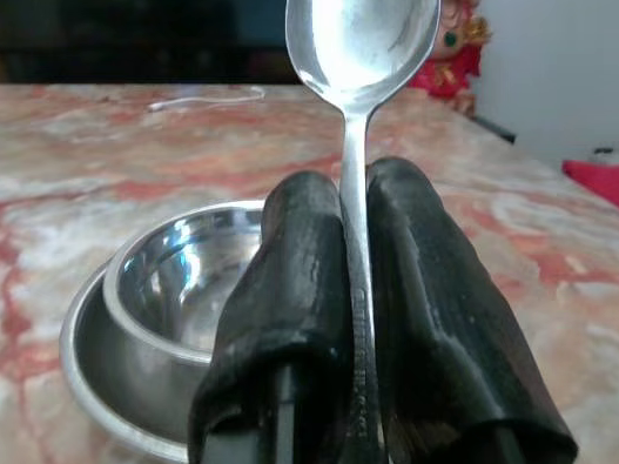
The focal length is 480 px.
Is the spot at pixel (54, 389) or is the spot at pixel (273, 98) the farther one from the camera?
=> The spot at pixel (273, 98)
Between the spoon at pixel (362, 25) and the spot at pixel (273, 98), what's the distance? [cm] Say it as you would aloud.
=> Sixty-nine centimetres
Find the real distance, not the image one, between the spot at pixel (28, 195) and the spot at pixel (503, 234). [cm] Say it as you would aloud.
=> Forty-one centimetres
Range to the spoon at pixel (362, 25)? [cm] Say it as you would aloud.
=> Thirteen centimetres
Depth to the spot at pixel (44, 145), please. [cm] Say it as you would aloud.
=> Fifty-five centimetres
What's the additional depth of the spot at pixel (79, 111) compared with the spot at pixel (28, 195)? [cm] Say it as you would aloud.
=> Twenty-seven centimetres
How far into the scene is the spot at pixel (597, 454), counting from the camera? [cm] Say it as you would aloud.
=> Twenty centimetres
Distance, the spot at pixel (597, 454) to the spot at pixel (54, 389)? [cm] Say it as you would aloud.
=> Twenty-five centimetres
